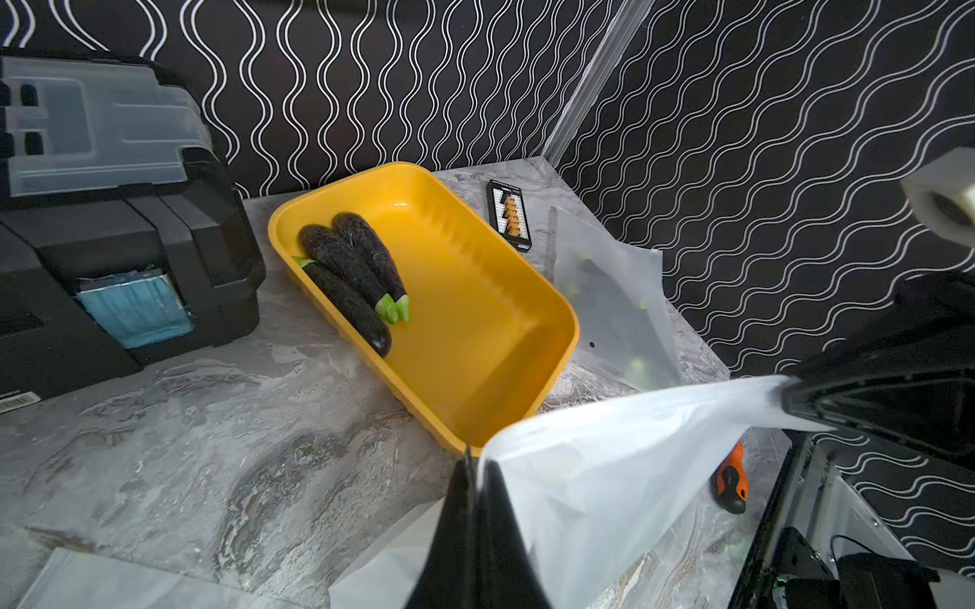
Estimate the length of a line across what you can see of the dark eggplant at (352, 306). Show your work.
Actual size: about 13.9 cm
Opposite edges: (311, 259), (389, 348)
Size in the image = sqrt((389 - 311)^2 + (348 - 259)^2) = 118 px
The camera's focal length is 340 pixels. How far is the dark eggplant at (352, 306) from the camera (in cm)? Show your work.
Depth = focal length * actual size / size in the image = 340 * 13.9 / 118 = 40.1 cm
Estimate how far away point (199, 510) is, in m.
0.280
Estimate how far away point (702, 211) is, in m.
0.637
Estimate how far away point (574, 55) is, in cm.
65.6
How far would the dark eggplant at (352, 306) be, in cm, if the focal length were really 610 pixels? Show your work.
Depth = focal length * actual size / size in the image = 610 * 13.9 / 118 = 71.9 cm
